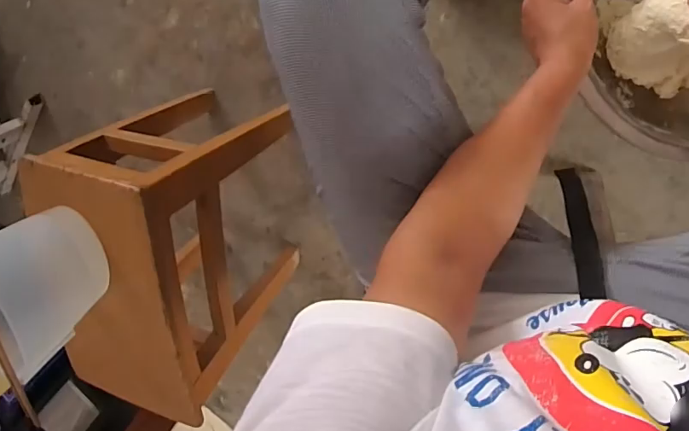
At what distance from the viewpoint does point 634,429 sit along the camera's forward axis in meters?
0.203

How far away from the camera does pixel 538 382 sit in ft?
0.775

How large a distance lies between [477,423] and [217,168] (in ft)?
1.560

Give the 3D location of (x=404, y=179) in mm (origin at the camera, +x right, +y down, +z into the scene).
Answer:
(47, -28, 404)

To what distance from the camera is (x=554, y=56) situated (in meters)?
0.413

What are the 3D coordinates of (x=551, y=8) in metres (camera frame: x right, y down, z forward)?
(0.181, -0.186, 0.415)

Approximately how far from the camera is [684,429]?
8.08 inches

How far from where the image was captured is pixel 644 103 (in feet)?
1.694

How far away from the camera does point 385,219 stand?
434 millimetres

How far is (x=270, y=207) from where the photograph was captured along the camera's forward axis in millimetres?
981

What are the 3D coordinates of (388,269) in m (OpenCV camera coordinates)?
(0.028, 0.036, 0.350)

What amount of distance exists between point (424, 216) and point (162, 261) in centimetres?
31.4

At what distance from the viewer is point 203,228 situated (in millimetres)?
652

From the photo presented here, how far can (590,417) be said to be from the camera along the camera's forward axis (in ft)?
0.710

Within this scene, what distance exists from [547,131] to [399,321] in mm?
220
